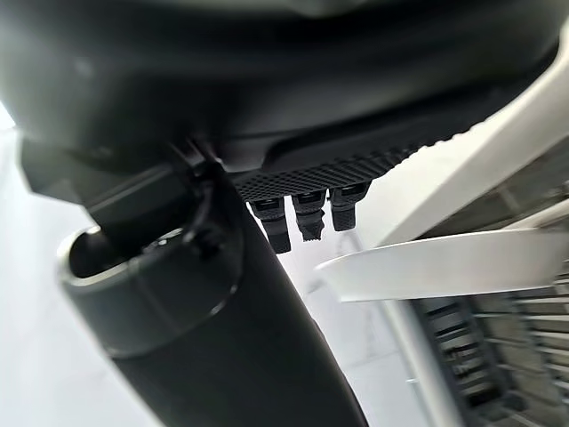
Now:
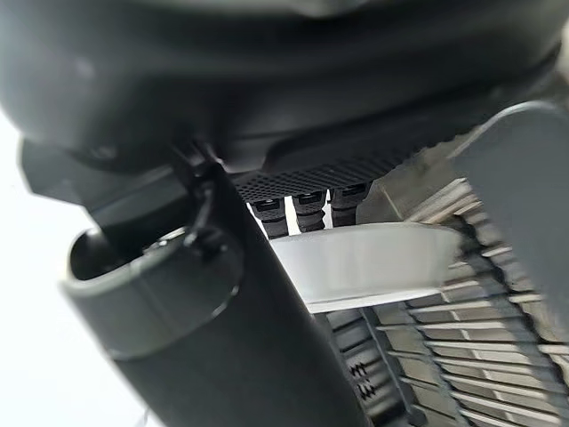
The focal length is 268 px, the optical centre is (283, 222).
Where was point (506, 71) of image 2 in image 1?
on the gripper
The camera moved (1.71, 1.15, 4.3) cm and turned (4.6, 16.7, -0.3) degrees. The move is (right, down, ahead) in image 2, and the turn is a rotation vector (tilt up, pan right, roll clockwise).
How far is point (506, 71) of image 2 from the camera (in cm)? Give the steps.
In image 1: it moves with the camera, so can't triangulate
Depth by eye: about 5.6 cm
